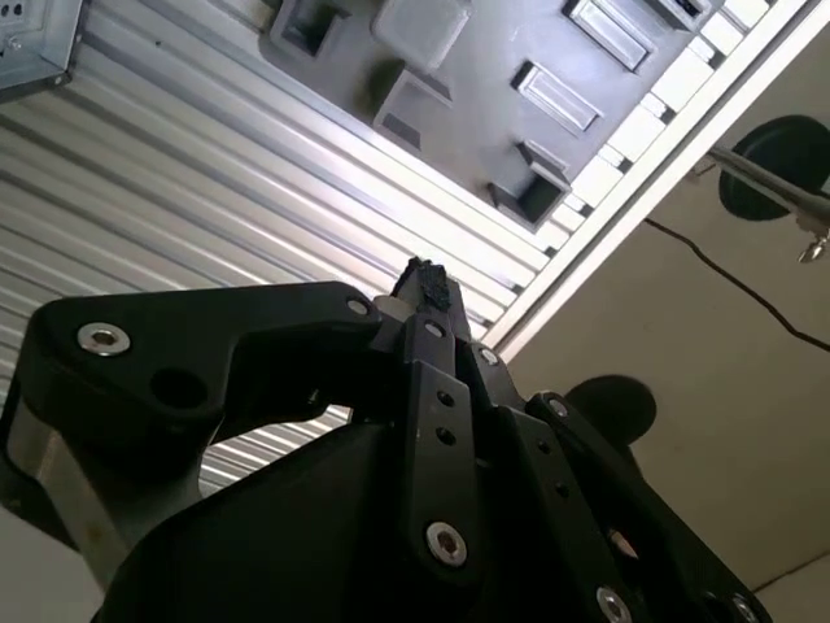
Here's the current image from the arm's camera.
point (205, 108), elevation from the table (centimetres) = 0
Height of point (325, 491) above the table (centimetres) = 30
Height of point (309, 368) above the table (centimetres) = 27
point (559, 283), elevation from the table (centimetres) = 0
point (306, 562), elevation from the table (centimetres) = 32
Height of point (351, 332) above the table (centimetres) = 27
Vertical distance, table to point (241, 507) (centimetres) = 31
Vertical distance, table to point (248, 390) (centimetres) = 28
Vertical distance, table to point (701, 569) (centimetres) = 30
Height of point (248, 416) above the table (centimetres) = 28
